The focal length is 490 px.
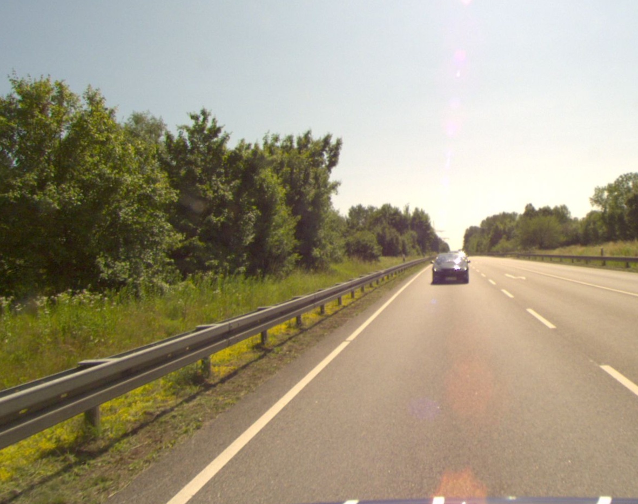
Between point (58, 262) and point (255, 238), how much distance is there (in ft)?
22.6

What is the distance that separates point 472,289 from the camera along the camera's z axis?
18.2 m

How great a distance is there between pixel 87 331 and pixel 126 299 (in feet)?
12.5

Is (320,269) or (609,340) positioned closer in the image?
(609,340)

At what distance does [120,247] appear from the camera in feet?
42.0

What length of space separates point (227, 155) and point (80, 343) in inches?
420

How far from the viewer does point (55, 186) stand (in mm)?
11933

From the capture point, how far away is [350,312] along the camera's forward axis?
13.4 meters

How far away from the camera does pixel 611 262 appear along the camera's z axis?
31.1 meters

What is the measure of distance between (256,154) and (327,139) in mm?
9486

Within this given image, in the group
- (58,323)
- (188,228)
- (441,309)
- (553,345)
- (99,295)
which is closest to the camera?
(553,345)

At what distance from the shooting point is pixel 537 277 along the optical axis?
22.5 metres

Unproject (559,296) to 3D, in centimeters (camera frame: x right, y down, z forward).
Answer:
(755, 140, 1413)

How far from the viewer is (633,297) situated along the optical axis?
12436 millimetres

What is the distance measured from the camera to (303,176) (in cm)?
2393

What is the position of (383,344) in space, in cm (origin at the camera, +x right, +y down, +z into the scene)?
(122, 166, 877)

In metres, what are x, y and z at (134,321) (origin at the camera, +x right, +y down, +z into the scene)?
(-3.49, 1.40, 11.16)

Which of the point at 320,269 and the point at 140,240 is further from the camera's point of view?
the point at 320,269

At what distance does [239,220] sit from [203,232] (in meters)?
1.56

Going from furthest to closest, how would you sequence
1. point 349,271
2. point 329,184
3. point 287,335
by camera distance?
1. point 349,271
2. point 329,184
3. point 287,335

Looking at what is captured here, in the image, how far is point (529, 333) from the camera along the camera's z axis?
8617mm

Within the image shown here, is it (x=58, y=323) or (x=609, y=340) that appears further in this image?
(x=58, y=323)

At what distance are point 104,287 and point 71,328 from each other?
90.8 inches
